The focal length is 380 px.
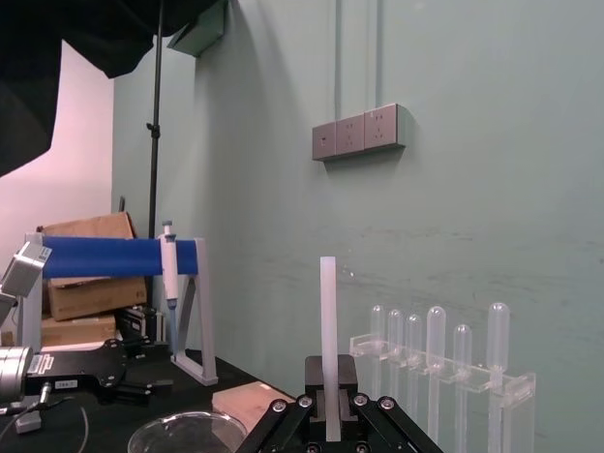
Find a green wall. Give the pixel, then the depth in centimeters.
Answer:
(496,109), 67.4 centimeters

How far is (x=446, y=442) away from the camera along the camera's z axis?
68.2 centimetres

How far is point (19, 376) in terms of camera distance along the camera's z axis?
38.4 centimetres

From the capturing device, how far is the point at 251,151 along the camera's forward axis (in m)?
1.26

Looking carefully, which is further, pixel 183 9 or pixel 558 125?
pixel 183 9

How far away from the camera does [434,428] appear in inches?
12.05

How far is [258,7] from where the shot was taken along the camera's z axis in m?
1.26

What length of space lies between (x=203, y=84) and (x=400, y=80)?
0.97 metres

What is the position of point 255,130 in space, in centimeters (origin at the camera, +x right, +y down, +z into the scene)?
(-15.3, -31.4, 124.6)

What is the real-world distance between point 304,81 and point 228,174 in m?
0.45

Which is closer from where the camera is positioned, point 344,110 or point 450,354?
point 450,354

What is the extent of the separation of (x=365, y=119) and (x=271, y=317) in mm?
630

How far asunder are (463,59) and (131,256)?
71.1 centimetres

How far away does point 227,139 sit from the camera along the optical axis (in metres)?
1.38

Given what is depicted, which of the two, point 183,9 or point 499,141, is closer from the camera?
point 499,141

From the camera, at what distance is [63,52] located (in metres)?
2.35

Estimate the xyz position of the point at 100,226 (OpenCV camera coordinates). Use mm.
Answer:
(-911, 2, 1721)

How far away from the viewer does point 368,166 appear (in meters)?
0.89
